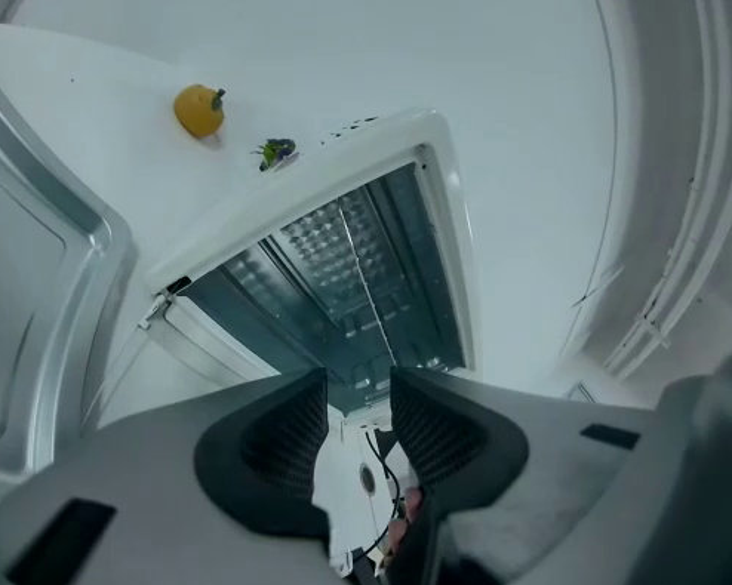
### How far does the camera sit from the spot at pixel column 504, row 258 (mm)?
768 mm.

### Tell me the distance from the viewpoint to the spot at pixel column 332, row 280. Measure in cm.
47.5 cm.

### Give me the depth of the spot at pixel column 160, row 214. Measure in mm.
188 mm.

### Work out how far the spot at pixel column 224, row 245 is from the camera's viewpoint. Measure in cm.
12.7 cm.

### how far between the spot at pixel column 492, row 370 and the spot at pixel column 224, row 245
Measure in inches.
68.5 in.

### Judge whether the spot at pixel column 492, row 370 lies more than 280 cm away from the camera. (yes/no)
No.

